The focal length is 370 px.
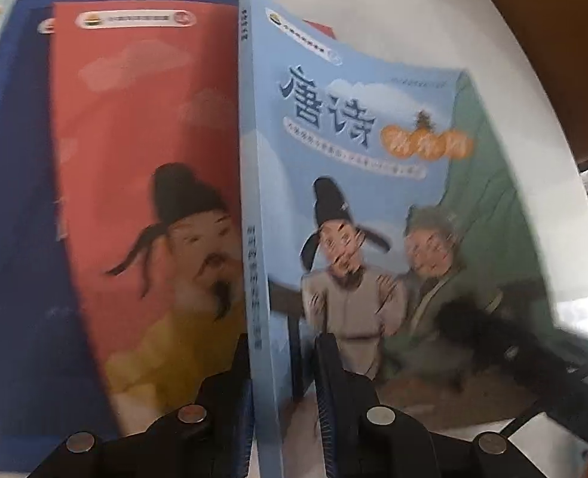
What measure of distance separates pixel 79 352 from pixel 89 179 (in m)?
0.061

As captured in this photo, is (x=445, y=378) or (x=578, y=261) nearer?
(x=445, y=378)

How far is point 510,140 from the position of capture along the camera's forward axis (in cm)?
26.1

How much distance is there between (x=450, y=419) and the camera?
0.439ft

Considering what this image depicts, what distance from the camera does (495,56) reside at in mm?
295

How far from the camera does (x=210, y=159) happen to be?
14.0cm

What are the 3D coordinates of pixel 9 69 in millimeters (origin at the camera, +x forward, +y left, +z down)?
(119, 131, -80)

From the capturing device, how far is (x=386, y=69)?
19.8cm

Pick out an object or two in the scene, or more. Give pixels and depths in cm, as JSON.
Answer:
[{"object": "red-covered book", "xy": [151, 163], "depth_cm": 12.8}, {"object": "white worktop", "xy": [409, 0], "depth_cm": 27.1}, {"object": "light-blue paperback", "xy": [373, 185], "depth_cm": 16.7}]

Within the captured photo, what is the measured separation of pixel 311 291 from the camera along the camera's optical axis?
131 millimetres

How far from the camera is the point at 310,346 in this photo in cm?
12.4

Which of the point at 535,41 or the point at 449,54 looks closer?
the point at 449,54

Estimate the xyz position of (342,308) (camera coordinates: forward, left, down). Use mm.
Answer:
(141, -19, 27)

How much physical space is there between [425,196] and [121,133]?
0.141 meters

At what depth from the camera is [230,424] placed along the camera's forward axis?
7.8 centimetres

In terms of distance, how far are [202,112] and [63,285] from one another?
0.285 feet

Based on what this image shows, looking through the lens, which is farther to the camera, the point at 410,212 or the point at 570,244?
the point at 570,244

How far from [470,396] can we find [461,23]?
332 millimetres
